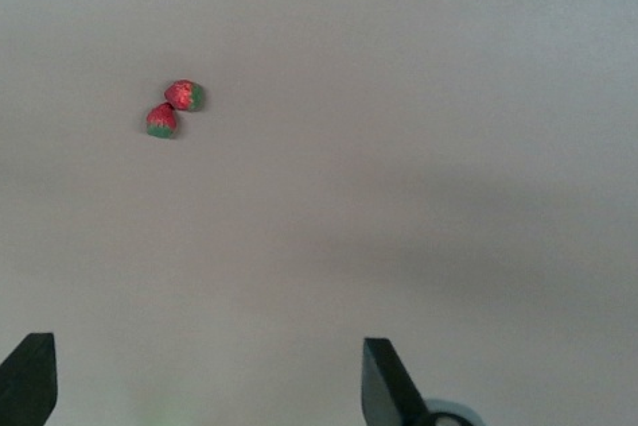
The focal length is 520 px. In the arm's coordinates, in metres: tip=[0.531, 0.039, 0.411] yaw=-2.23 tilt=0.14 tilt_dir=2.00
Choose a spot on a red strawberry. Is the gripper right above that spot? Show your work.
Red strawberry: at (162, 117)
Spot straight below the gripper: (258, 122)
Offset right in the picture ~ -0.099 m
Offset up in the picture ~ 0.009 m
Picture right, in the arm's axes = (cos(yaw), sin(yaw)) = (cos(-2.23), sin(-2.23)) = (-0.612, -0.790)
Picture up, in the arm's axes = (-sin(yaw), cos(yaw)) = (0.790, -0.612)
Move = offset right * picture right + offset up * picture up = -0.099 * (-0.612, -0.790) + 0.009 * (0.790, -0.612) = (0.068, 0.073) m
New position = tip + move = (0.531, 0.039) + (0.068, 0.073) = (0.599, 0.112) m
Distance to move = sqrt(0.068**2 + 0.073**2) = 0.100 m
Lined up (within 0.02 m)? 0.100 >= 0.02, so no
